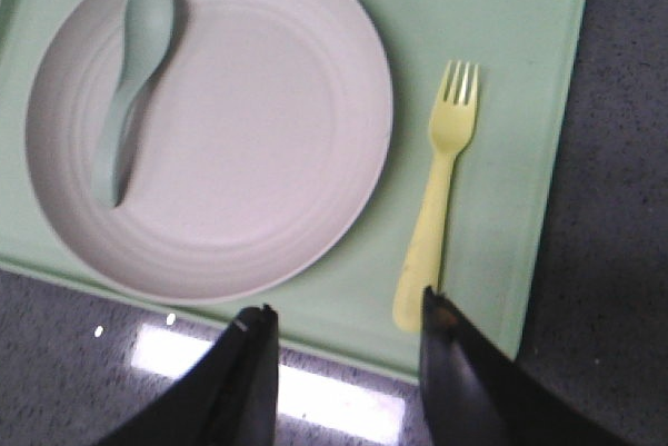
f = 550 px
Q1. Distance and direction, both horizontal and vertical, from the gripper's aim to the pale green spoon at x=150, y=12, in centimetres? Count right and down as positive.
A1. [-12.3, -5.6]

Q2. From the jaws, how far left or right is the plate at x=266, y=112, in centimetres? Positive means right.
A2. -4.8

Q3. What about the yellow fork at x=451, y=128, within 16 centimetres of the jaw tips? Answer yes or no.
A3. No.

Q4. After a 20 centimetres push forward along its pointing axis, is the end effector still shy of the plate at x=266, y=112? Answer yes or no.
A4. Yes.

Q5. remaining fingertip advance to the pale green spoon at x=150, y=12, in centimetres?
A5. 27.1

